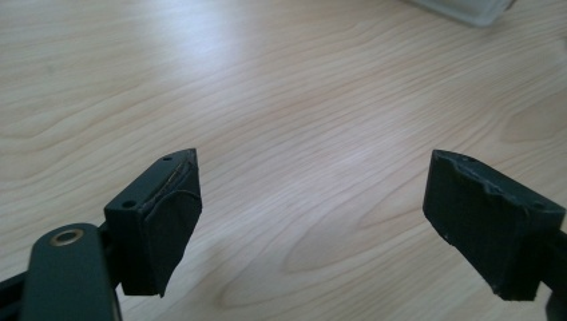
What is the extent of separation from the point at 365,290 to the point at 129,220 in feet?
0.315

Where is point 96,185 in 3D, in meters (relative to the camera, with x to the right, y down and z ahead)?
(-0.087, 0.011, 0.134)

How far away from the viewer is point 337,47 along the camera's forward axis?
0.669 ft

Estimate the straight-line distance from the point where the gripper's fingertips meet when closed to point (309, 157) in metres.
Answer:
0.040

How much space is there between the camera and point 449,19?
0.775 ft

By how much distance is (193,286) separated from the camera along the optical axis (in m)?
0.115

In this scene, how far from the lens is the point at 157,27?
20.1cm

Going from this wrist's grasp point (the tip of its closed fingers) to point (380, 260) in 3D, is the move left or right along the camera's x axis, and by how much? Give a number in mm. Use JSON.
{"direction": "right", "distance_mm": 33}

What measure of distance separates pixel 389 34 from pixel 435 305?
18.6 cm

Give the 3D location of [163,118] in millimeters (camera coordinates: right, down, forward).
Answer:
(-65, -23, 158)

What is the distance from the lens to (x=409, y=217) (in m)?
0.138

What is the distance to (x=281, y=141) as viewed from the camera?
0.513 feet

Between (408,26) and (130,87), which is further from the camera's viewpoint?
(408,26)

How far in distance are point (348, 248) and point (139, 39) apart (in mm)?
185

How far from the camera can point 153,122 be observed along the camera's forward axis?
0.512 ft

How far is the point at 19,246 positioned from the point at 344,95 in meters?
0.174

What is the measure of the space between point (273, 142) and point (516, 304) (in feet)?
0.407

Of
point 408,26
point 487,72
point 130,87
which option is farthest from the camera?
point 408,26

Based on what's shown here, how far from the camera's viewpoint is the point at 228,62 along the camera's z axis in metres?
0.187

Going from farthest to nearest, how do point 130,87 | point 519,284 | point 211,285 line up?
point 130,87 → point 211,285 → point 519,284

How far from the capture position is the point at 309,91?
0.583 feet

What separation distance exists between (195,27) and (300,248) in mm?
168

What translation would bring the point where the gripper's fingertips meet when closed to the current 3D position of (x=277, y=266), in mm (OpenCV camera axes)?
(-12, 37, 8)

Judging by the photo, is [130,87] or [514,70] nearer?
[130,87]

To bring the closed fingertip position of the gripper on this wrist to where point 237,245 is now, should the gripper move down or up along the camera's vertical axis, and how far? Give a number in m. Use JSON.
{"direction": "down", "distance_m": 0.029}

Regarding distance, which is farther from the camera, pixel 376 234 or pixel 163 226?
pixel 376 234

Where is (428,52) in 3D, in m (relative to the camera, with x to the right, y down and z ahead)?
(0.105, -0.078, 0.209)
